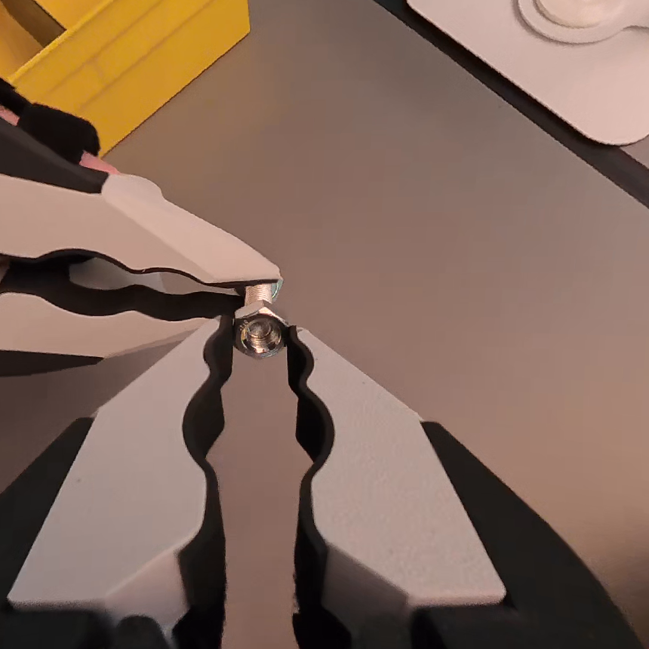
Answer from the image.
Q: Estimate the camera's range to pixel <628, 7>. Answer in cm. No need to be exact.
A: 41 centimetres
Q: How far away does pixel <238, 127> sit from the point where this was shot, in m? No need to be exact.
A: 0.39 metres
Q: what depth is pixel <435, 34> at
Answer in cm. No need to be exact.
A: 42 centimetres
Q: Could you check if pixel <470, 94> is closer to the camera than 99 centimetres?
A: Yep
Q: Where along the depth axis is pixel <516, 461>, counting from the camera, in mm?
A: 304 millimetres
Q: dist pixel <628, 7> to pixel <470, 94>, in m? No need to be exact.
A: 0.13 metres
